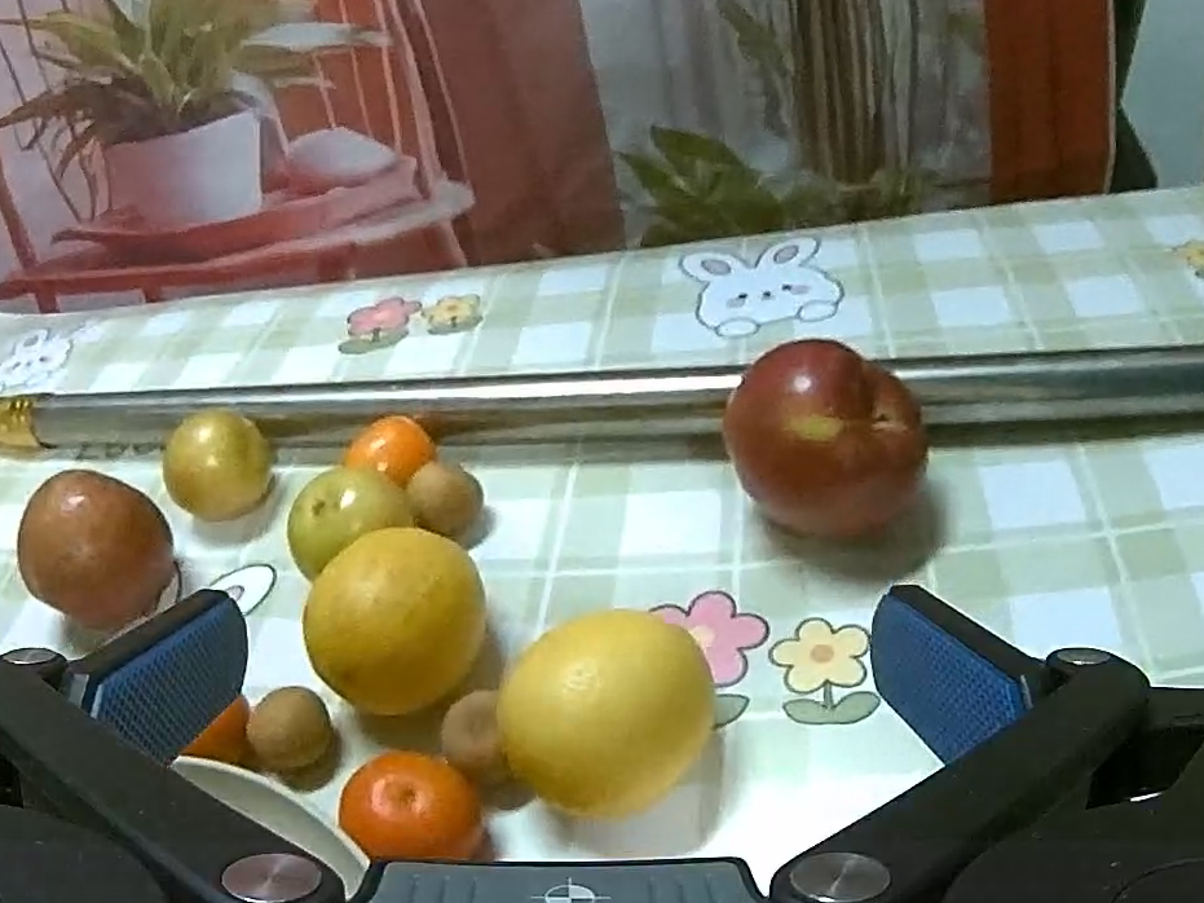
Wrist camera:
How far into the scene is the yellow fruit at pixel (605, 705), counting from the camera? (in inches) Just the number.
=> 9.1
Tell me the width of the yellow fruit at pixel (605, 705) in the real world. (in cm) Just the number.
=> 5.8
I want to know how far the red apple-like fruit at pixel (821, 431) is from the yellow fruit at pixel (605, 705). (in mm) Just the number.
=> 109
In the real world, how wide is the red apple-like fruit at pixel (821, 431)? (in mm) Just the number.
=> 68
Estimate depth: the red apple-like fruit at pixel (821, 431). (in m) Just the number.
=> 0.287
